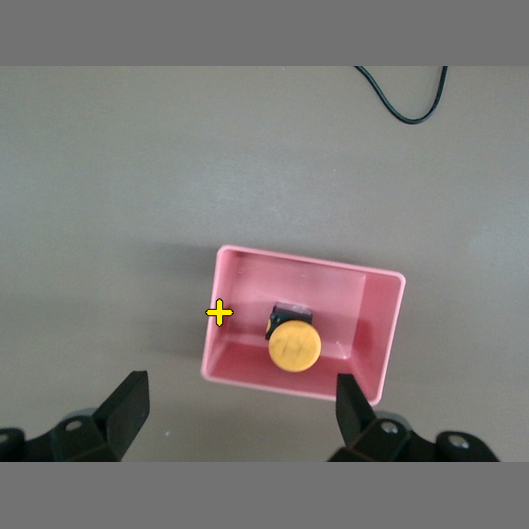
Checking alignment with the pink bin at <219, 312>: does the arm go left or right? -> Left
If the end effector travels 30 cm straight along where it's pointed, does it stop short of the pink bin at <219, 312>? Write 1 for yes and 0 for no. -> 0
